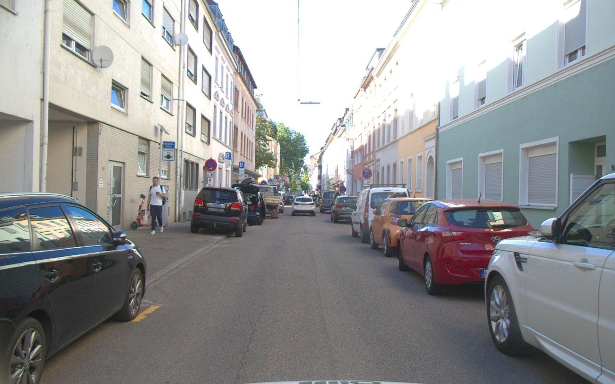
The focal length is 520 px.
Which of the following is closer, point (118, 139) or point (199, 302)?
point (199, 302)

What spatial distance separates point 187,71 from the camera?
2576 centimetres

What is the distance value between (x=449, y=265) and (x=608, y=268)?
4267 millimetres

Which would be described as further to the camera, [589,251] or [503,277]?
[503,277]

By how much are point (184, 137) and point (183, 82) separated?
2.53m

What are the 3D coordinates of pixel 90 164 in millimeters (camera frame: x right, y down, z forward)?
(-6459, -660, 15024)

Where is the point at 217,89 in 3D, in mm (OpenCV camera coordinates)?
(-6580, -6566, 35729)

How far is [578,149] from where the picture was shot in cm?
1185

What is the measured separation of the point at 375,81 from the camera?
141 feet

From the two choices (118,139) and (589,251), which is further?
(118,139)

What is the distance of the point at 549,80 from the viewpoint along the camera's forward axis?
508 inches

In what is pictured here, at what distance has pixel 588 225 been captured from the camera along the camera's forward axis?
4203 mm

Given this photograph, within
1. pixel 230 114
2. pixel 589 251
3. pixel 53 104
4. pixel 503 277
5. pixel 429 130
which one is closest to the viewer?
pixel 589 251

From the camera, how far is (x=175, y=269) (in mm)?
10584

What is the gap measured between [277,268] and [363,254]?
3.69 metres

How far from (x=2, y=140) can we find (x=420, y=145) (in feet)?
64.5

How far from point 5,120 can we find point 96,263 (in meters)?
8.15

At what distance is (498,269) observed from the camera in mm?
5340

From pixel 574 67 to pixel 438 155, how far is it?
11467 millimetres

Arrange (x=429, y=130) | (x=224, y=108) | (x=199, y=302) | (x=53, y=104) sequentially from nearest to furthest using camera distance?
(x=199, y=302) → (x=53, y=104) → (x=429, y=130) → (x=224, y=108)

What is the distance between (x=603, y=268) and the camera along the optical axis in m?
3.53

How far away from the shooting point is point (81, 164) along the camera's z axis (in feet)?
49.4

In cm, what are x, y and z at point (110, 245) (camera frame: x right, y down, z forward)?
(-212, 56, 541)
